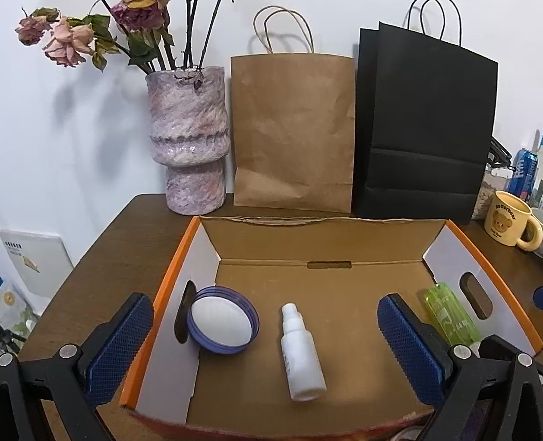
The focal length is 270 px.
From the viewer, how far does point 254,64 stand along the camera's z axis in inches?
14.57

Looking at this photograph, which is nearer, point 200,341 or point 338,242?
point 200,341

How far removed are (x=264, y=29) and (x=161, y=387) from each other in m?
0.50

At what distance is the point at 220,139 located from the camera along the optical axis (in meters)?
0.39

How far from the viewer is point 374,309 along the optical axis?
0.27m

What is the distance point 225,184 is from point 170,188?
9.8cm

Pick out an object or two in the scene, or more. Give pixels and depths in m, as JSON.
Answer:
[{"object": "round purple screw lid", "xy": [222, 324], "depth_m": 0.227}, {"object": "open orange-edged cardboard box", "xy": [163, 288], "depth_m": 0.194}, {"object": "small white spray bottle", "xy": [303, 361], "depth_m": 0.188}]

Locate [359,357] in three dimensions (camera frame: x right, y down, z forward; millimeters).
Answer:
(83, 128, 216)

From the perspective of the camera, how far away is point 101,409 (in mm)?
149

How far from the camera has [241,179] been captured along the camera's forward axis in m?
0.46

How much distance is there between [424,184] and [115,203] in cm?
64.0

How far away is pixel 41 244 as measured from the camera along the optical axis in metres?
0.61

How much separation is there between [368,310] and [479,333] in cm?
13.4

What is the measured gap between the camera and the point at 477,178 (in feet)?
1.24

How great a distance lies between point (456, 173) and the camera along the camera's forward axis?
1.242 ft

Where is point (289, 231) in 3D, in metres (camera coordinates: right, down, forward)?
(0.021, 0.012, 0.307)

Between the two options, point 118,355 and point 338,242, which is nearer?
point 118,355
